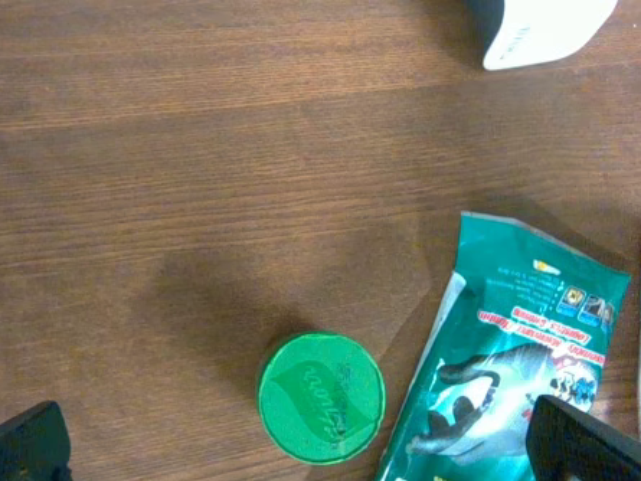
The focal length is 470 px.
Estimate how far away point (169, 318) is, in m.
0.318
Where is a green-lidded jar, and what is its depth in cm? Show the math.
Location: (320, 379)
Endpoints: (320, 333), (320, 464)
Span in the image = 464 − 333 = 131 px
Physical span ≈ 6.7 cm
Distance from the camera = focal length × physical span / span in the image = 470 × 6.7 / 131 = 24.0 cm
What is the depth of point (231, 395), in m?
0.314
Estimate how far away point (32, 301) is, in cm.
31.0
